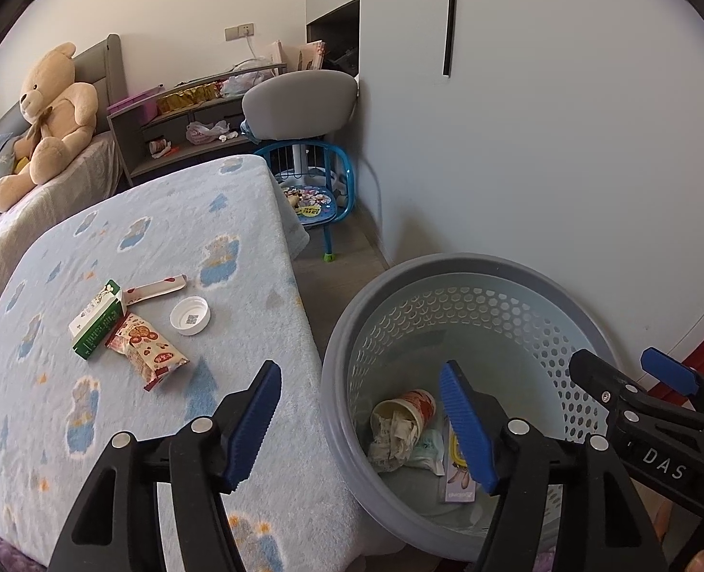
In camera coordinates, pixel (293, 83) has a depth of 682 mm.
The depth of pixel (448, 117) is 455 mm.
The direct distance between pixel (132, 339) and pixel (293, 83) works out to 785 mm.
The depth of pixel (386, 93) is 647 mm.
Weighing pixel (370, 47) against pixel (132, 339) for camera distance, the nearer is pixel (132, 339).
